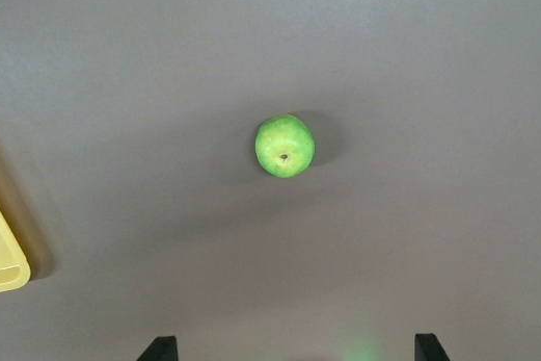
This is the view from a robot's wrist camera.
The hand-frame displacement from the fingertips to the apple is three centimetres left, nine centimetres up and thirty-five centimetres forward.
